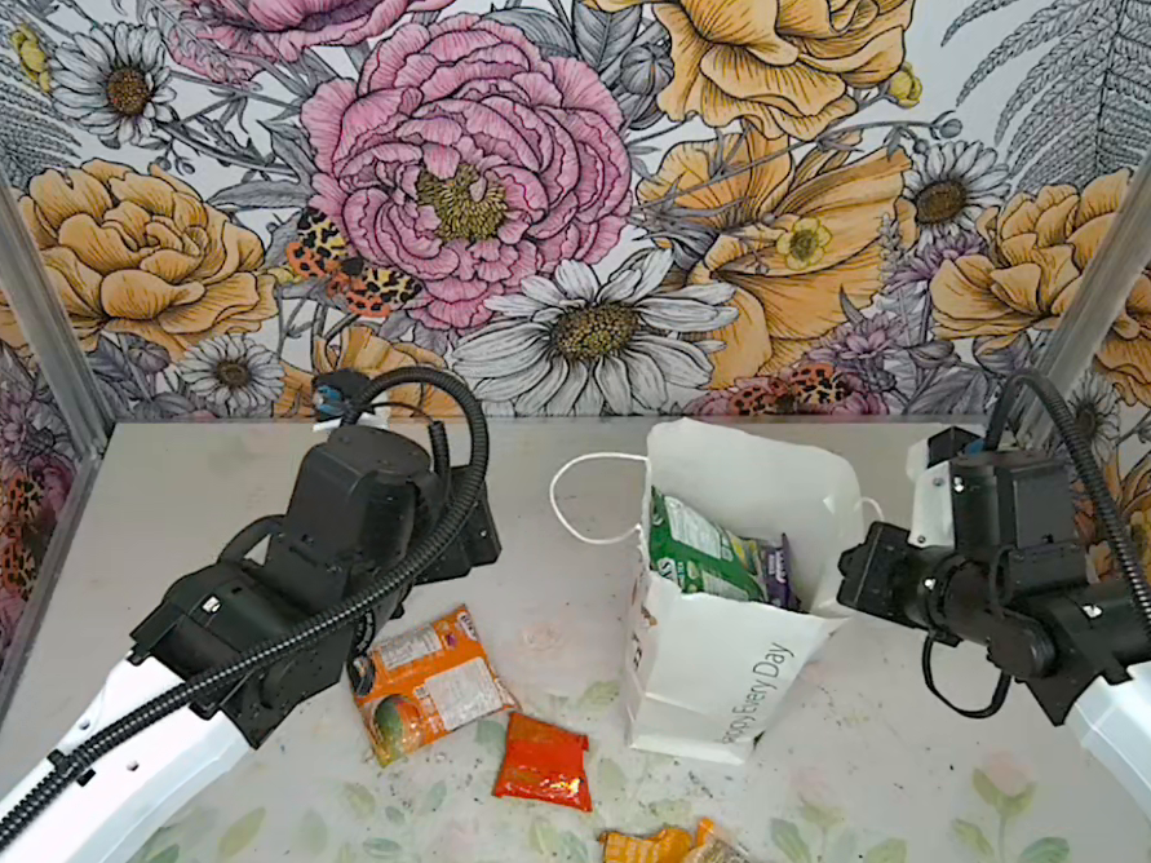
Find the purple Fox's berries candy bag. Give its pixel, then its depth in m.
(783, 593), 0.915 m
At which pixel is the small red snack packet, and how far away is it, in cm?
(536, 761), 92.3 cm
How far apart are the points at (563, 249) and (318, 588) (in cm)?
67.3
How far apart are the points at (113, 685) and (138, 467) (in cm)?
79.5
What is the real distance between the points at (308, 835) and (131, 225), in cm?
65.9
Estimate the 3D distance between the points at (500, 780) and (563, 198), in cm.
59.5
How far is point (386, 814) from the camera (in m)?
0.908
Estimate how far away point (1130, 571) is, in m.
0.500
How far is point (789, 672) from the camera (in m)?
0.793
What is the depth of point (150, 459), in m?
1.202
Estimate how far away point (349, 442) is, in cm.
51.6
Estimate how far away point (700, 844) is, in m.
0.874
